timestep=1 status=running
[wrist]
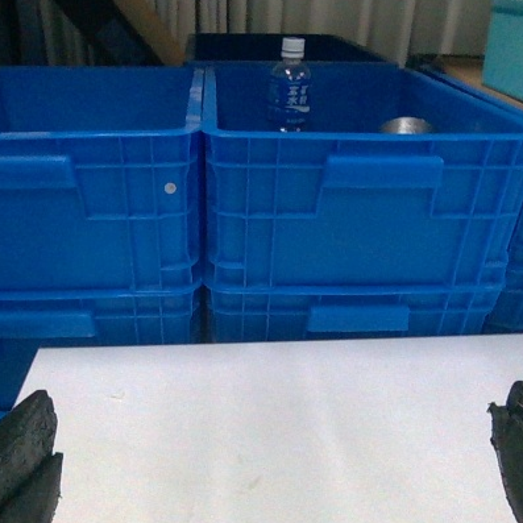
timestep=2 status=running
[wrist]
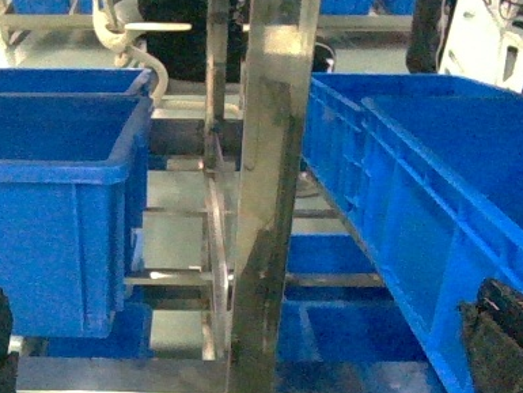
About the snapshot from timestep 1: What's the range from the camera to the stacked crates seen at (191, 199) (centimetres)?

~49.1 cm

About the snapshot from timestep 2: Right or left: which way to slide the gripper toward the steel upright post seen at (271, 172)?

right

